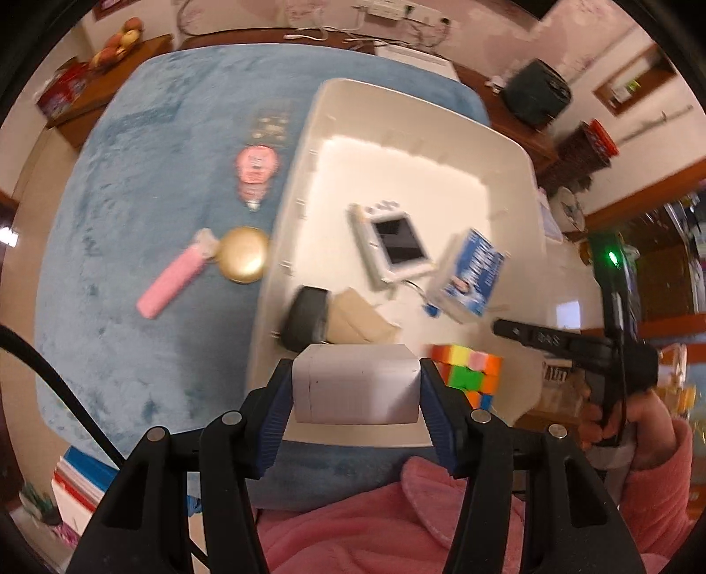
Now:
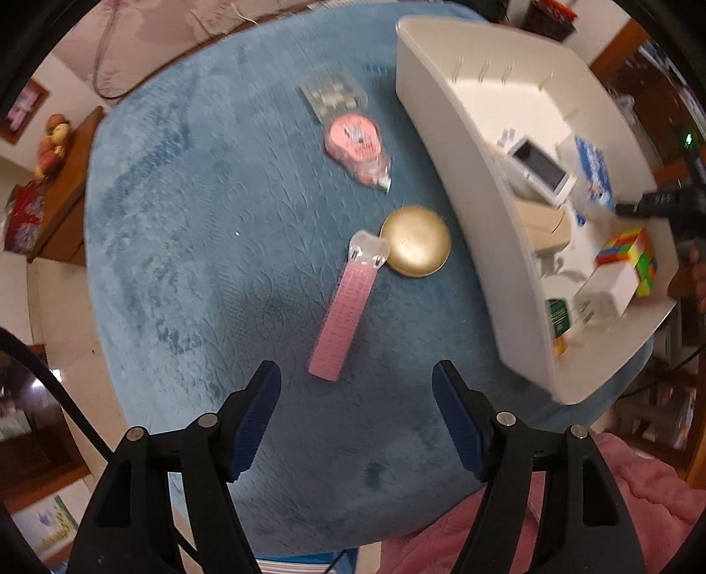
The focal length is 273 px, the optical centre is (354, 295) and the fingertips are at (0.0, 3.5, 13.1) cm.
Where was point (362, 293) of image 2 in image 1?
[186, 270]
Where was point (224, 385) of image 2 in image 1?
[98, 289]
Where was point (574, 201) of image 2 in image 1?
[427, 287]
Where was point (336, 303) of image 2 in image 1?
[169, 268]
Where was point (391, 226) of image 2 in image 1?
[233, 235]
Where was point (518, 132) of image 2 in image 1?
[400, 207]
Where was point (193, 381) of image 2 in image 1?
[85, 277]
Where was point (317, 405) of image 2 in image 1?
[135, 334]
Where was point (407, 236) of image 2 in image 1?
[238, 247]
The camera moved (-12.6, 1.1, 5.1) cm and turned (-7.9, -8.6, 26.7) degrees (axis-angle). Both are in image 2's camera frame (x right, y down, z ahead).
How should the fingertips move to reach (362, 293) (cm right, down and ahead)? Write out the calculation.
Match in image 1: (186, 270)
Lens distortion: too large to triangulate
Depth by eye: about 18.4 cm
Right of the camera = (x - centre x) * depth / focal length = (362 - 354) * 18.4 / 273 = 0.5 cm
Down from the camera = (y - centre y) * depth / focal length = (293 - 295) * 18.4 / 273 = -0.1 cm
From the fingertips = (right, down, depth) - fingertips = (0.5, -0.1, 18.4) - (0.0, 3.5, 13.1) = (0.5, -3.6, 5.3) cm
Would closing now pinch that exact spot? no
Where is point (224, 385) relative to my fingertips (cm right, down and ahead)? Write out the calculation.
Match in image 1: (98, 289)
Lens distortion: too large to triangulate
Depth by eye: about 19.8 cm
Right of the camera: about -10.7 cm
Down from the camera: about 7.4 cm
From the fingertips = (right, down, depth) - fingertips = (-10.7, 7.4, 19.8) - (0.0, 3.5, 13.1) = (-10.7, 3.9, 6.7) cm
Would closing now pinch that exact spot? no
